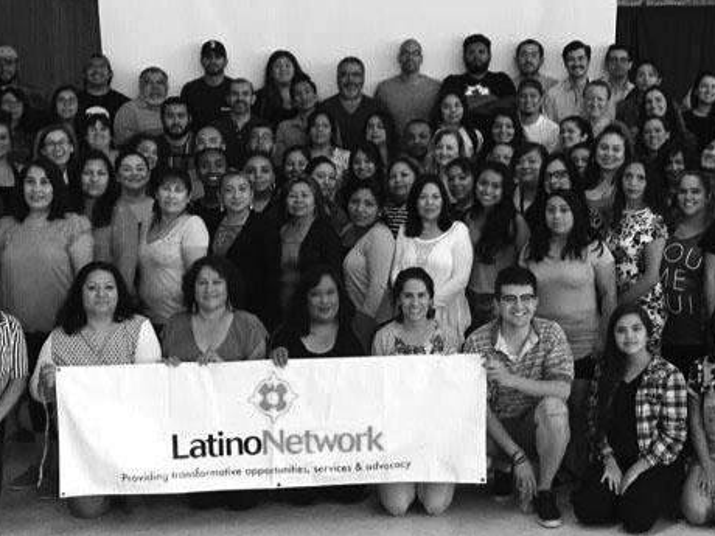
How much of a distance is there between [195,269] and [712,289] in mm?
2142

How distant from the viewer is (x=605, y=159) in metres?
6.29

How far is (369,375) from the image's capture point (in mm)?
5212

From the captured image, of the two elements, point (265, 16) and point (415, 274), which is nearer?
point (415, 274)

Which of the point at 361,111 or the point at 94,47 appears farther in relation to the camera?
the point at 94,47

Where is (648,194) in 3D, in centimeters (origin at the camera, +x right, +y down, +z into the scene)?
(133, -33, 608)

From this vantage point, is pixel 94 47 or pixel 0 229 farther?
pixel 94 47

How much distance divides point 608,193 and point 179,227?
6.60ft

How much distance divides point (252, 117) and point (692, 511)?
3.79m

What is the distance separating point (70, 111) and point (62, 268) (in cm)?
238

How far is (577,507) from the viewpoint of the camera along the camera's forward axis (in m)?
5.11

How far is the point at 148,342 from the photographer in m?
5.33

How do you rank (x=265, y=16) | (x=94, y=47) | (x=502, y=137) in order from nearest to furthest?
(x=502, y=137)
(x=265, y=16)
(x=94, y=47)

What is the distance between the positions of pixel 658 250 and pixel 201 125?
3.43m

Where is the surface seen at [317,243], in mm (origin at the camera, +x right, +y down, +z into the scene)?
(-172, -108, 5848)

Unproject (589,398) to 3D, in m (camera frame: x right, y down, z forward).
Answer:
(0.96, 0.54, 5.51)

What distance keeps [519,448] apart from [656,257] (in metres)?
1.11

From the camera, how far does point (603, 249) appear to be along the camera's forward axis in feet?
18.7

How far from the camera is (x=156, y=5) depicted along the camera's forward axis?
8658mm

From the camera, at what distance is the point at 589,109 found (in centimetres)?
787

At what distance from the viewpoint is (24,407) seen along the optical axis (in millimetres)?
7259

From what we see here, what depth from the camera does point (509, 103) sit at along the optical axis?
819 cm

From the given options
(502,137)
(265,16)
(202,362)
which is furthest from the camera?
(265,16)
